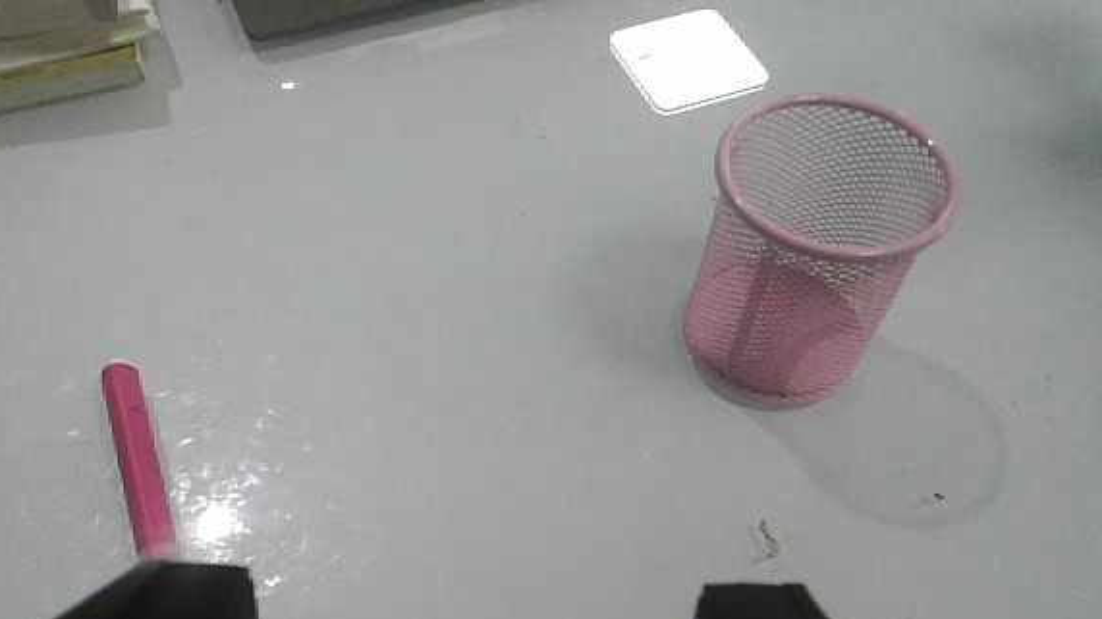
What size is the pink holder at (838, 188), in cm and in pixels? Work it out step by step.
Actual size ~ 12.4 cm
Edges: (712, 373), (882, 109)
Size in pixels = sqrt((882 - 712)**2 + (373 - 109)**2) = 314 px
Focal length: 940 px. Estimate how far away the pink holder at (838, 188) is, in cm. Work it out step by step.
Depth = focal length * actual size / size in pixels = 940 * 12.4 / 314 = 37.1 cm
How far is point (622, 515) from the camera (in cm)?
38.9
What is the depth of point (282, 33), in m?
0.556
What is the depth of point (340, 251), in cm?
46.8
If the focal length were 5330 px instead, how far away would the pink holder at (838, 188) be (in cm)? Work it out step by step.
Depth = focal length * actual size / size in pixels = 5330 * 12.4 / 314 = 210.5 cm
